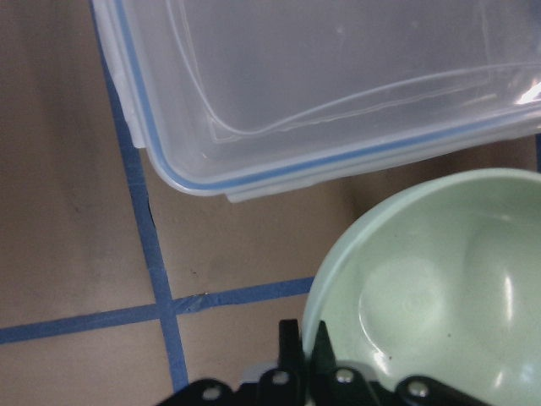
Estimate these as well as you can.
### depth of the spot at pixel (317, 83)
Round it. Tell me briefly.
About 22 cm from the camera.

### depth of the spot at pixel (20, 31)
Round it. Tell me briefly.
About 21 cm from the camera.

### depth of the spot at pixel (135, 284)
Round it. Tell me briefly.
About 24 cm from the camera.

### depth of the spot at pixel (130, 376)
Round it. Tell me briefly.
About 24 cm from the camera.

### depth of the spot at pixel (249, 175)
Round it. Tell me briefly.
About 15 cm from the camera.

